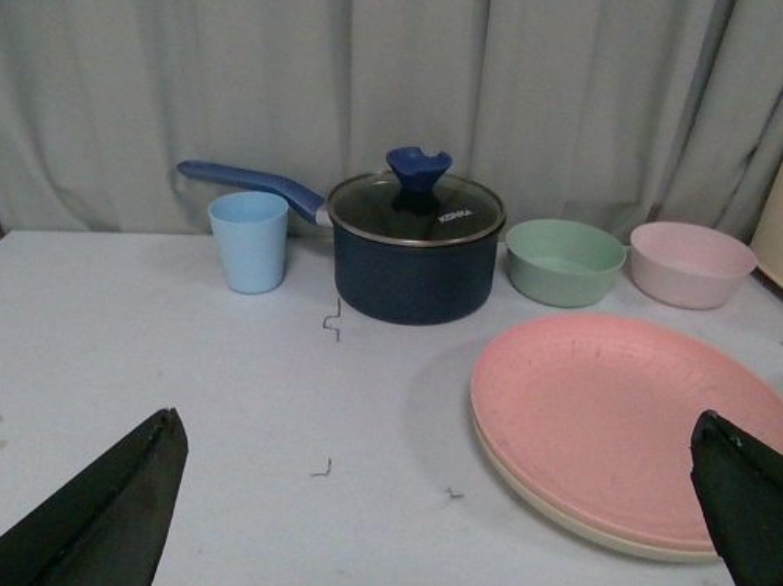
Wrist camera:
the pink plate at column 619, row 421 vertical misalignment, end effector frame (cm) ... down by 24.9
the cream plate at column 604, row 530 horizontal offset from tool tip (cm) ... right by 12.6
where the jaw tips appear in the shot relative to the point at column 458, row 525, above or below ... above
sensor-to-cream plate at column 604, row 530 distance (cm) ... 35.4
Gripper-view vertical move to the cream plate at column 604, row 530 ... down
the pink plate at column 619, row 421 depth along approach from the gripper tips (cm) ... 27.1
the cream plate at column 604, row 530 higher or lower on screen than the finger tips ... lower
